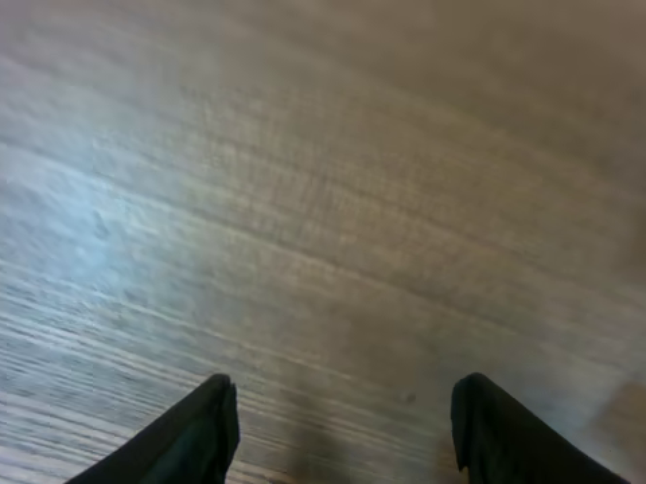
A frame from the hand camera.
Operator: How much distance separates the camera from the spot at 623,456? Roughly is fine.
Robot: It's 15 cm away.
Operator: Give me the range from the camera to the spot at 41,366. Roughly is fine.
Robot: I'd estimate 14 cm.
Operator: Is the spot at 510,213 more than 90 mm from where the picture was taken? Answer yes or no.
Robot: yes
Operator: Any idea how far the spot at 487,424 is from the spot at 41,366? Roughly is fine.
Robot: 13 cm or so.
